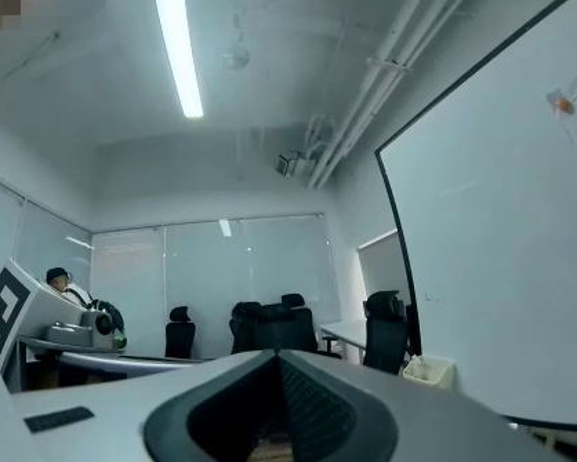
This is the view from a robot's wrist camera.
1. Does the spot at pixel (269, 273) or the spot at pixel (420, 286) sit farther from the camera? Reply in plain English.
The spot at pixel (269, 273) sits farther back.
2. Does the spot at pixel (218, 61) or the spot at pixel (354, 213) sit farther from the camera? Reply in plain English.
The spot at pixel (354, 213) sits farther back.
3. Does the spot at pixel (405, 283) or the spot at pixel (330, 204) sit farther from the camera? Reply in plain English.
The spot at pixel (330, 204) sits farther back.
4. Quick one: depth of the spot at pixel (293, 237)? Reply in plain English.
It's roughly 2.82 m from the lens.
5. What's the length of the vector from the spot at pixel (218, 61) to the spot at pixel (269, 273)? Reply in plain English.
approx 2.47 m
6. How far apart are the spot at pixel (354, 213) and the spot at pixel (293, 237) in real space, point to point? Reply in plain English.
Close to 0.88 m.
7. What distance separates the spot at pixel (420, 286) from the spot at pixel (330, 204)? Reply in plain English.
The distance is about 2.58 m.
